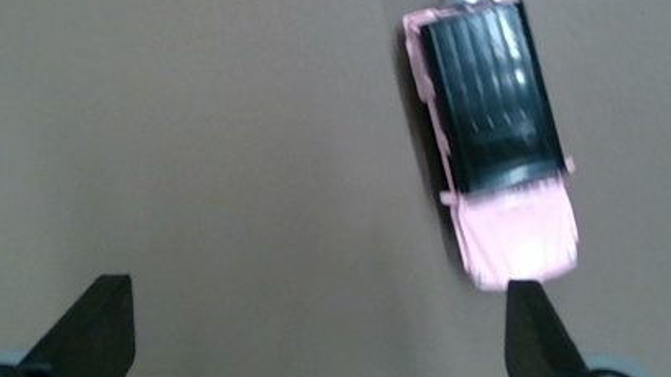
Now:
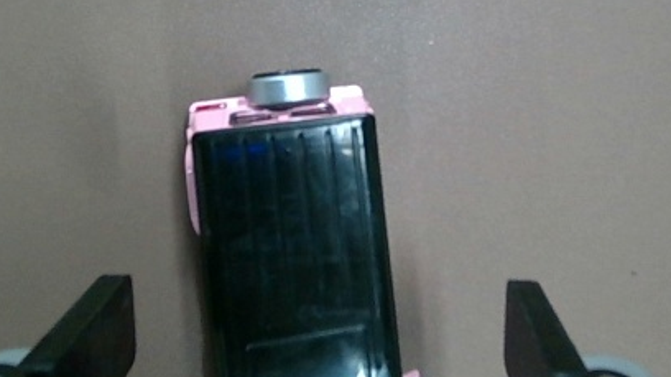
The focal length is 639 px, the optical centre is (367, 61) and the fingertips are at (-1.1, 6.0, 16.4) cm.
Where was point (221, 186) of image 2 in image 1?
[439, 51]
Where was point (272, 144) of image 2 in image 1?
[465, 23]
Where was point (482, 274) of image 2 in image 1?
[608, 103]
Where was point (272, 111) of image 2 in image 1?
[457, 8]
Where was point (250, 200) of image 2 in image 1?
[458, 57]
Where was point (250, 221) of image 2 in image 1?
[460, 70]
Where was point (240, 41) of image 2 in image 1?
out of view
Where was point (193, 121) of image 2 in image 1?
[407, 24]
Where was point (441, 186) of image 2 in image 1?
[573, 45]
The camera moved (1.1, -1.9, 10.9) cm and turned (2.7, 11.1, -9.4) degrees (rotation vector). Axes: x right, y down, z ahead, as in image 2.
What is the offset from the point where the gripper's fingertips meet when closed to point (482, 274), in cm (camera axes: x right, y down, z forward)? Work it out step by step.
In image 1: (608, 103)
Lens distortion: small
With the camera's turn undone = (608, 103) rotated by (-2.7, -11.1, 9.4) degrees = (464, 158)
Shift in y = 158 - 274 = -116 px
Pixels from centre = 158 - 61 = 97 px
Depth = (focal length * move down - pixels from centre * move ahead) / shift = (639 * (-1.9) - 97 * 10.9) / (-116) = (-1214.1 - 1057.3) / (-116) = -2271.4 / (-116) = 19.6 cm
Right of the camera = (x - centre x) * depth / focal length = (482 - 367) * 19.6 / 639 = 3.5 cm
Down from the camera = (y - centre y) * depth / focal length = (274 - 61) * 19.6 / 639 = 6.5 cm
From the fingertips = (right, down, depth) - fingertips = (3.5, 6.5, 19.6) - (-1.1, 6.0, 16.4) = (4.6, 0.5, 3.2) cm
If I closed now, would that point be between the fingertips? no
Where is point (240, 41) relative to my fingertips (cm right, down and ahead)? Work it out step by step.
In image 1: out of view, so can't triangulate
Depth ~ 19.3 cm
Right of the camera = (x - centre x) * depth / focal length = (240 - 367) * 19.3 / 639 = -3.8 cm
Down from the camera = (y - centre y) * depth / focal length = (41 - 61) * 19.3 / 639 = -0.6 cm
From the fingertips = (right, down, depth) - fingertips = (-3.8, -0.6, 19.3) - (-1.1, 6.0, 16.4) = (-2.7, -6.6, 2.9) cm
If I closed now, would that point be between the fingertips? no
